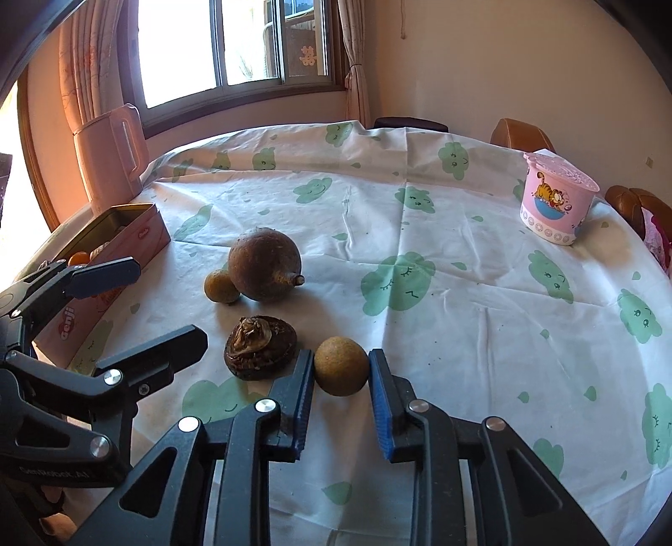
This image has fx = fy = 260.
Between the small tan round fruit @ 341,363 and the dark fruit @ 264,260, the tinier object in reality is the small tan round fruit.
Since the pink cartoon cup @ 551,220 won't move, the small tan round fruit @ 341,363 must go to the right in the image to meet it.
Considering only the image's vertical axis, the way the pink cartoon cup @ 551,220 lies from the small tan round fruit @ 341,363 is up.
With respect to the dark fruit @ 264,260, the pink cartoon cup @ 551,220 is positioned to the right in the frame.
